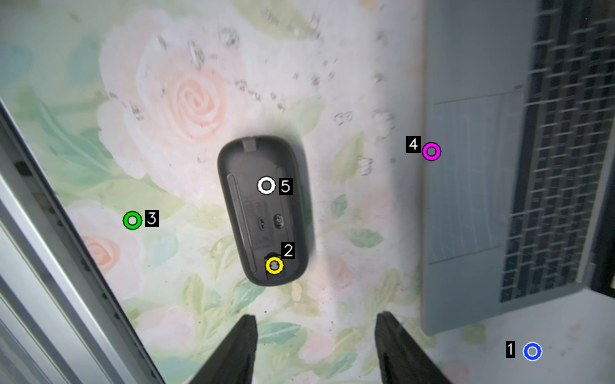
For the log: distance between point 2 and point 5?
approximately 6.0 cm

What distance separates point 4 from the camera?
approximately 18.6 cm

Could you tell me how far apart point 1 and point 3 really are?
approximately 48.2 cm

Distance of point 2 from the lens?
approximately 16.8 cm

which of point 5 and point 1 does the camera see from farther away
point 1

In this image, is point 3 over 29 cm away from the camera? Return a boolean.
false

